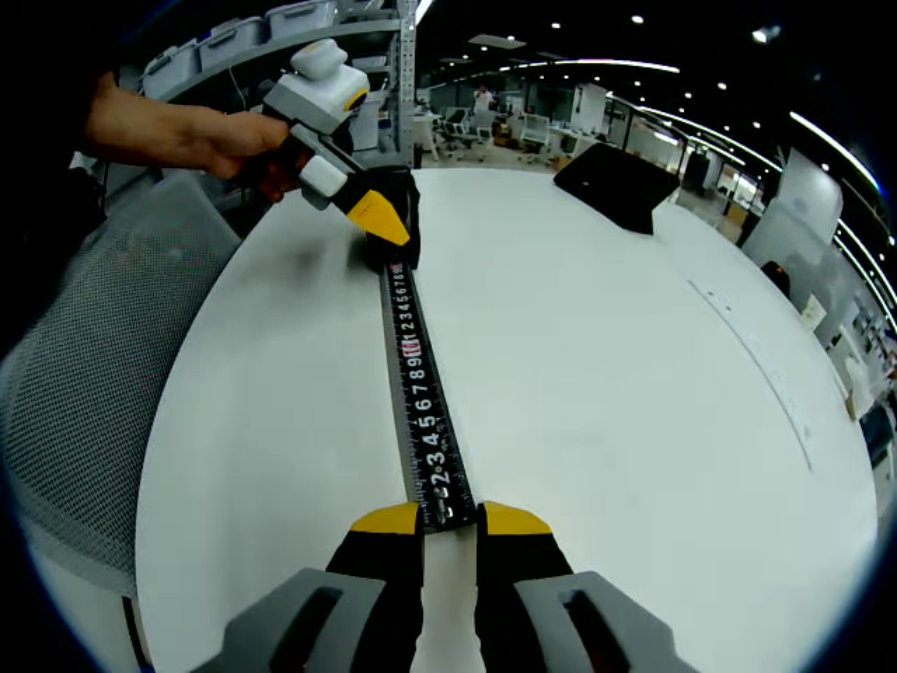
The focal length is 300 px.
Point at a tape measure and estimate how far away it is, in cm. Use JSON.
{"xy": [430, 454], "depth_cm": 12.9}
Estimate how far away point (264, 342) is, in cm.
18.9
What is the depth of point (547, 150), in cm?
340.2
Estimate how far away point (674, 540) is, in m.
0.109
